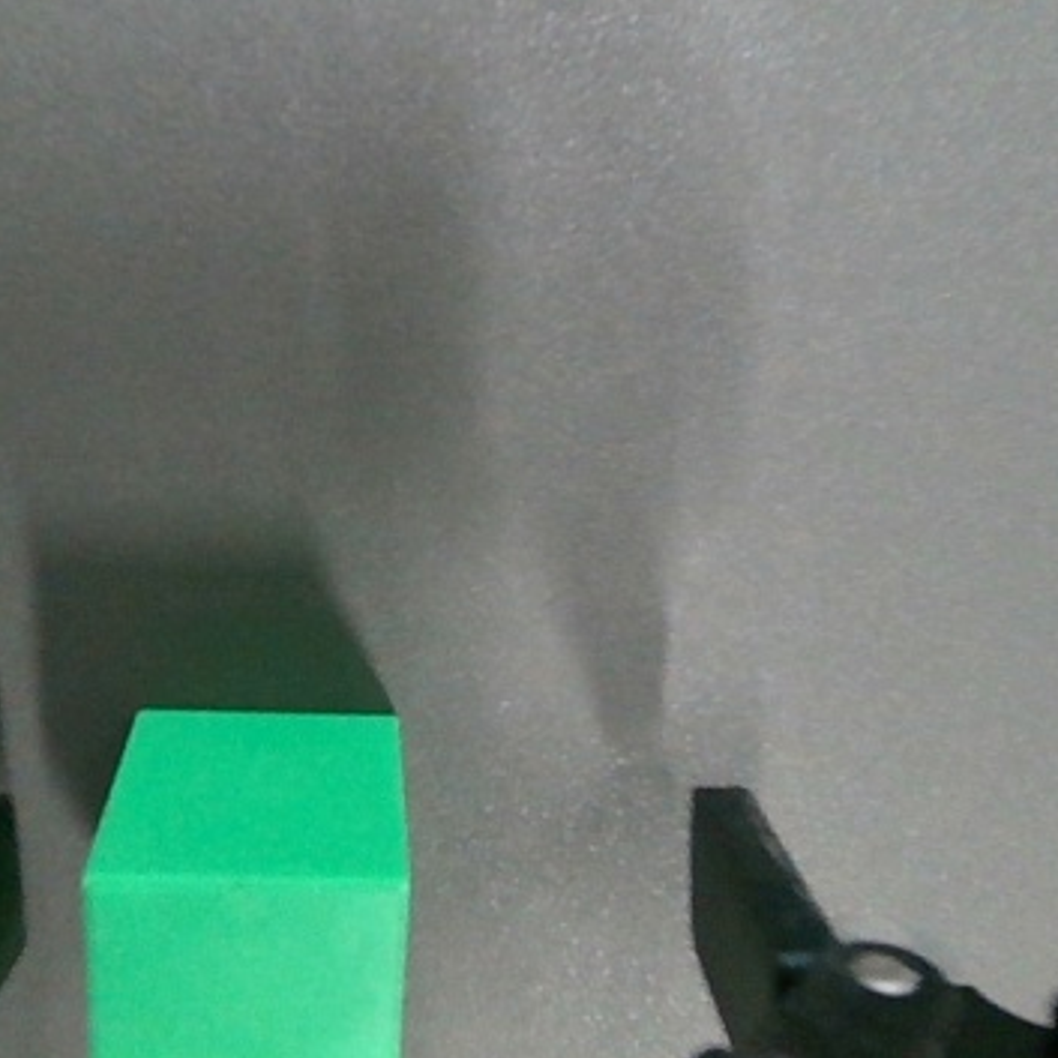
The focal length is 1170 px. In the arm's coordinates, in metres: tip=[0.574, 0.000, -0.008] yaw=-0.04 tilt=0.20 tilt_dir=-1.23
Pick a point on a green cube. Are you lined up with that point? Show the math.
Green cube: pixel (247, 882)
Where the gripper would land: (359, 868)
Offset right in the image ≈ -0.011 m
Offset up in the image ≈ 0.026 m
Image right, in the arm's axes = (cos(yaw), sin(yaw)) = (cos(-0.04), sin(-0.04)) = (0.999, -0.040)
Image up, in the arm's axes = (-sin(yaw), cos(yaw)) = (0.040, 0.999)
Move = offset right × image right + offset up × image up = -0.011 × (0.999, -0.040) + 0.026 × (0.040, 0.999) = (-0.010, 0.026) m
Goal = tip + move = (0.574, 0.000) + (-0.010, 0.026) = (0.564, 0.026) m
Length of the move = √((-0.010)² + 0.026²) = 0.028 m
Lined up (within 0.02 m)? 0.028 ≥ 0.02, so no
